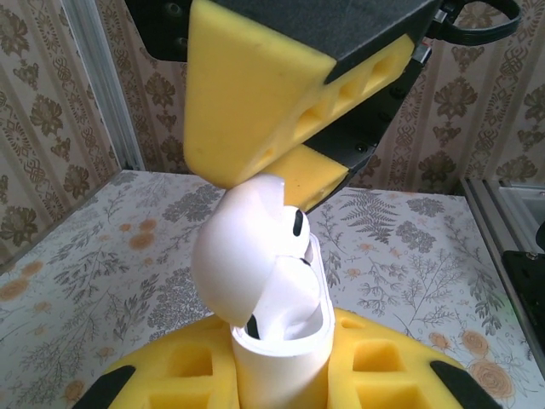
Tell me the distance between point (70, 164) and the white charging case at (277, 358). [cm] -> 71.7
Tell me the distance between point (378, 353) and point (272, 333). [cm] -> 2.3
Tell me the distance between point (141, 177) and point (427, 95). [cm] -> 58.3
Tell me the distance between point (345, 123) and point (389, 110). [cm] -> 2.6
